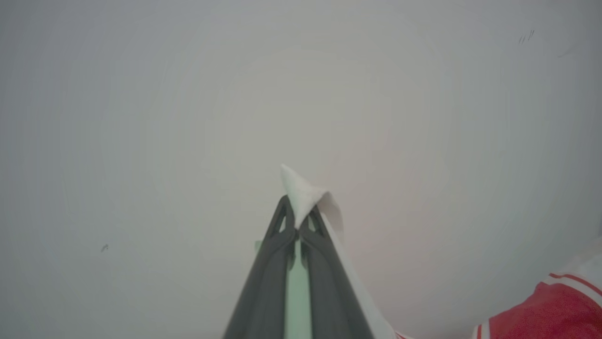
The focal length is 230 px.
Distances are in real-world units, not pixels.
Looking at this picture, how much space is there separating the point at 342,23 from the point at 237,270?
1.382 ft

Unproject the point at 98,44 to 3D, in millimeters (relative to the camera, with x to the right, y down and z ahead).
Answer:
(-289, -194, 312)

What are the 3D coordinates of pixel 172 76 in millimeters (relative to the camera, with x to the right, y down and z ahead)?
(-191, -155, 339)

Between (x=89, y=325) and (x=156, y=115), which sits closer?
(x=89, y=325)

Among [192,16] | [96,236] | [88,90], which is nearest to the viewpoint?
[96,236]

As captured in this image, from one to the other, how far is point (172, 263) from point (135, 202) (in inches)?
3.04

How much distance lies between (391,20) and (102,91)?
0.467 meters

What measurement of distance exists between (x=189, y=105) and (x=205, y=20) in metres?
0.136

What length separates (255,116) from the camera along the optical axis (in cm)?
41.8

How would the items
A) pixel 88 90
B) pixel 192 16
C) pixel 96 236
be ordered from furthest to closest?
pixel 192 16 → pixel 88 90 → pixel 96 236

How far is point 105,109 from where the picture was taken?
0.306m

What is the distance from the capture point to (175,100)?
1.129ft

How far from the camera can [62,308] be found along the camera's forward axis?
21.6cm

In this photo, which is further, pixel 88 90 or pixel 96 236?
pixel 88 90

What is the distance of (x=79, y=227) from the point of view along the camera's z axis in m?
0.214

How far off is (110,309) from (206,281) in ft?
0.320

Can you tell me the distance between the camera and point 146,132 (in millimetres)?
328

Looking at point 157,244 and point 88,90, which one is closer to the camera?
point 157,244

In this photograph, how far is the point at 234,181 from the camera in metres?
0.380

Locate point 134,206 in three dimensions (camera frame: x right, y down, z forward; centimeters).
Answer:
(-17.4, 2.8, 23.7)

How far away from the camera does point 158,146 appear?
33.5 centimetres

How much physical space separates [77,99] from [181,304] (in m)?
0.297

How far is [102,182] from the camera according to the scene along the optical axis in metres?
0.227
